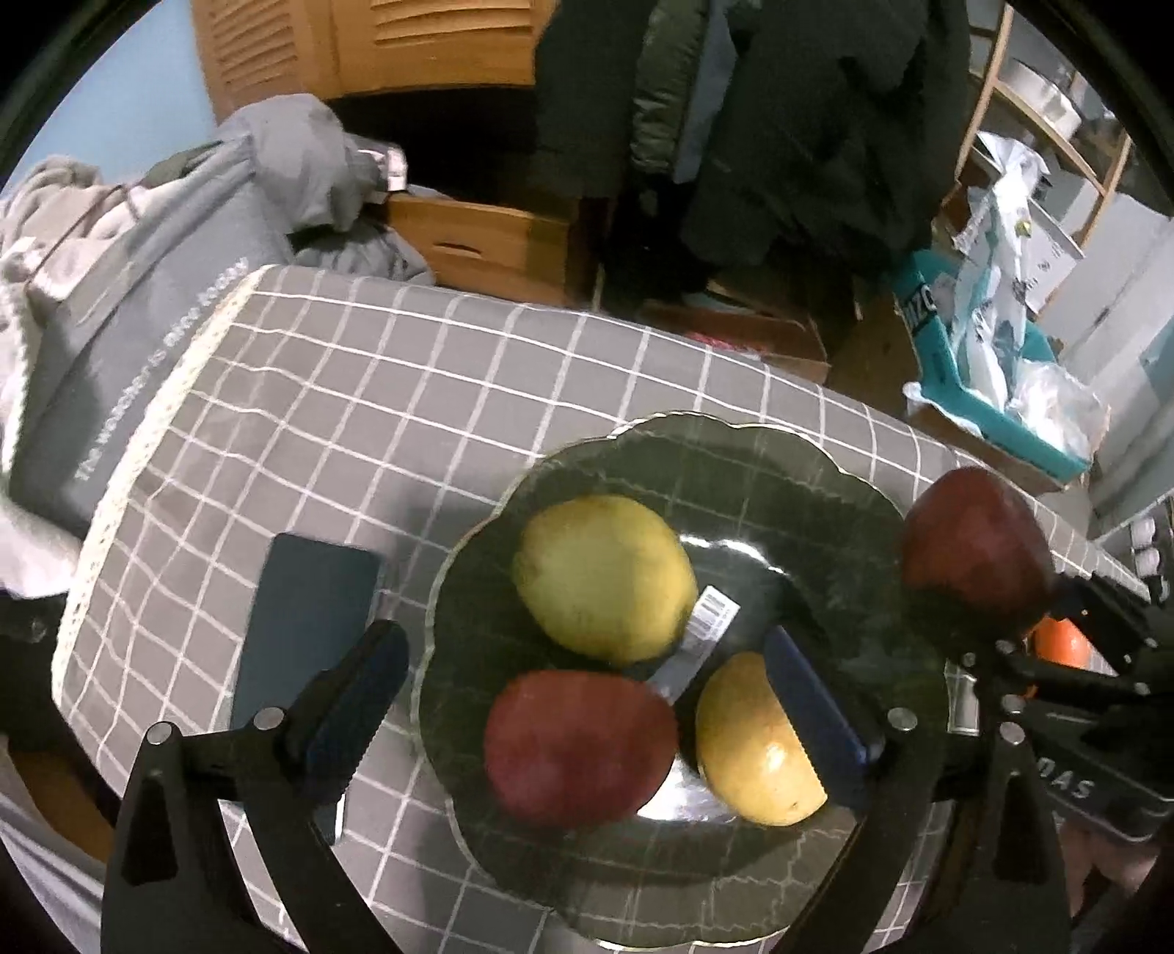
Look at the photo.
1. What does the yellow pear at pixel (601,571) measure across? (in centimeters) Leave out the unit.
6.5
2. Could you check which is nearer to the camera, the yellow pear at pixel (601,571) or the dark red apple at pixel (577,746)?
dark red apple
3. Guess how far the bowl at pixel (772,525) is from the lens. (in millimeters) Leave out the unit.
228
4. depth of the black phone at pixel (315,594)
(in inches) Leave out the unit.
7.8
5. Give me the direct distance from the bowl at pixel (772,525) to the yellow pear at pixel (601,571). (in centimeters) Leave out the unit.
11.5
